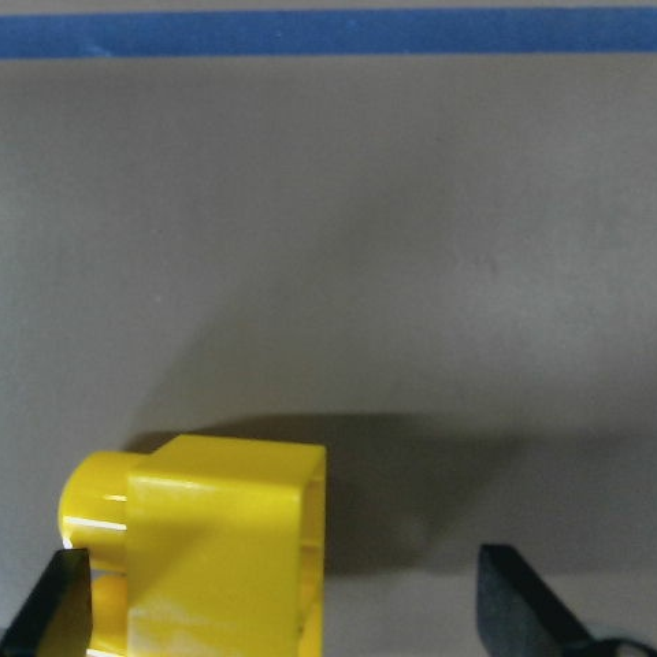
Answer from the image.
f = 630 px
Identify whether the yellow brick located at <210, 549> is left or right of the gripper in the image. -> left
